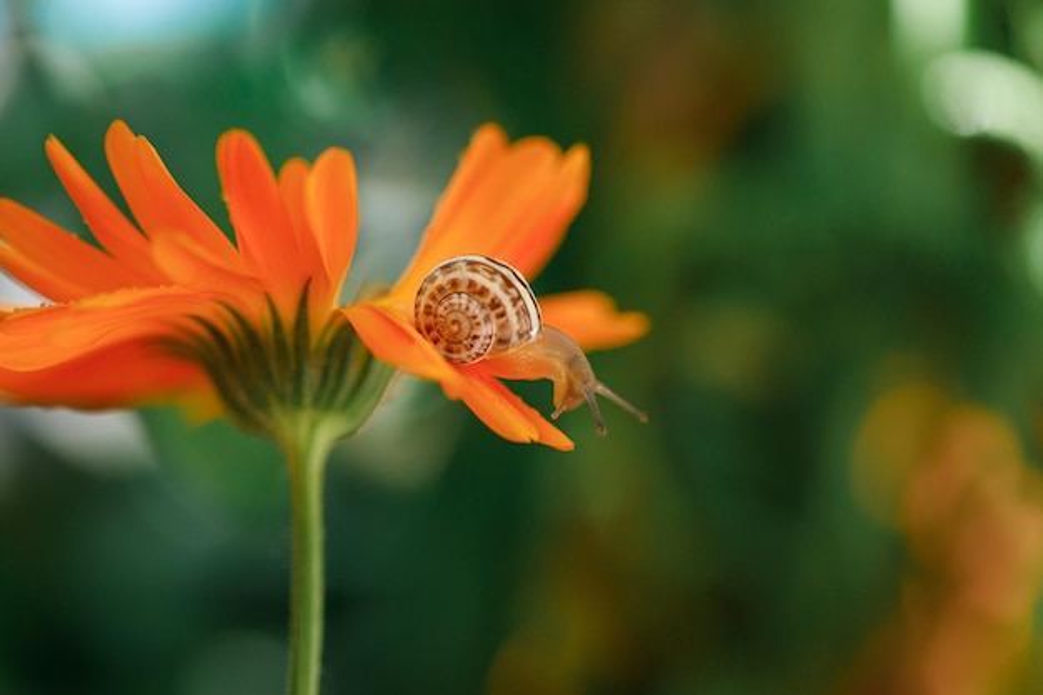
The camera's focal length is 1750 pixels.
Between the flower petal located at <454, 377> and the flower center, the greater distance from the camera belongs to the flower center.
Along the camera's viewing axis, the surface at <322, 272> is 0.161 m out.
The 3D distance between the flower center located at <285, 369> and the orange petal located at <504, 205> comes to 0.028 m.
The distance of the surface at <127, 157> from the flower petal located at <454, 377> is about 0.037 m.
